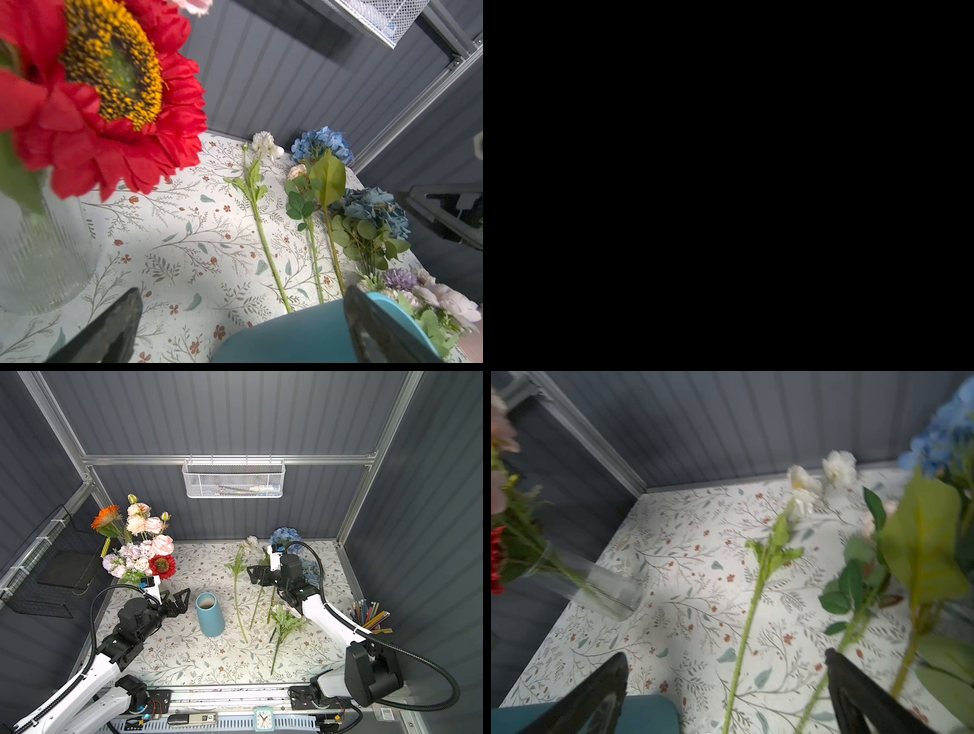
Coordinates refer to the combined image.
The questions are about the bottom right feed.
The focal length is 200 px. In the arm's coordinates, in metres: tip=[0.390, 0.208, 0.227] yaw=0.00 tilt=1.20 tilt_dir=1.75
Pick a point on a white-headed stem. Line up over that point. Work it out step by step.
White-headed stem: at (750, 610)
Going straight down, the gripper lands at: (802, 700)
Error right in the image ~ -0.052 m
Error up in the image ~ 0.113 m
Image right, in the arm's axes = (cos(yaw), sin(yaw)) = (cos(0.00), sin(0.00)) = (1.000, 0.000)
Image up, in the arm's axes = (-sin(yaw), cos(yaw)) = (0.000, 1.000)
Move = error right * image right + error up * image up = -0.052 * (1.000, 0.000) + 0.113 * (0.000, 1.000) = (-0.052, 0.113) m
New position = tip + move = (0.390, 0.208) + (-0.052, 0.113) = (0.338, 0.321) m
Length of the move = sqrt((-0.052)**2 + 0.113**2) = 0.124 m
Lined up already (within 0.02 m)? 0.124 >= 0.02, so no
